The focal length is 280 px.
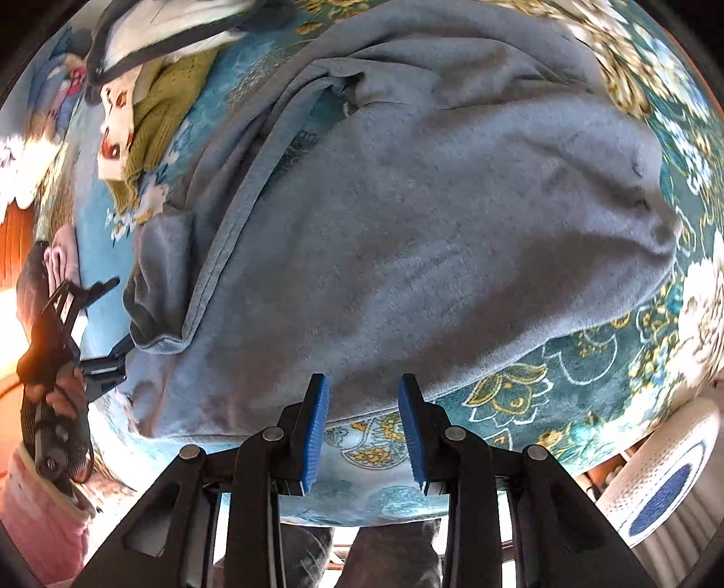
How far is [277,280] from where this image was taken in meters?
0.200

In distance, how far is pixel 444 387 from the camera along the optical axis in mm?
152

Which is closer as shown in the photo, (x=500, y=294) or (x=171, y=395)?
(x=500, y=294)

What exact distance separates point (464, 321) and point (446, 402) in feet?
0.186

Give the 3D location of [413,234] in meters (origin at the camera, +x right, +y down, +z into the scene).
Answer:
(0.031, -0.045, 0.163)

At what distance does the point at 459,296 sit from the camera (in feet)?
0.523

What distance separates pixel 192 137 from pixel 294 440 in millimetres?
319

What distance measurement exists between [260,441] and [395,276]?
4.79 inches

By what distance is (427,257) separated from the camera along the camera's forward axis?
16.2 centimetres

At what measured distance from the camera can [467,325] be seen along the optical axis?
156 mm

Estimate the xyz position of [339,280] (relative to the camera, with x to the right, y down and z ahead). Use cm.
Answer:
(-1.5, -1.8, 17.9)

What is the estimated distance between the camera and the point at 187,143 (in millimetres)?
223

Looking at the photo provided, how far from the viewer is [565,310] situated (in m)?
0.130

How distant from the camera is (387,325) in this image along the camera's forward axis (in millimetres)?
170

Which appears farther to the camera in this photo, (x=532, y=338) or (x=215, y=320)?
(x=215, y=320)

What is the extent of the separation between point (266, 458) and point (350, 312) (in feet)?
0.381

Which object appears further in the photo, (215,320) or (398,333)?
(215,320)
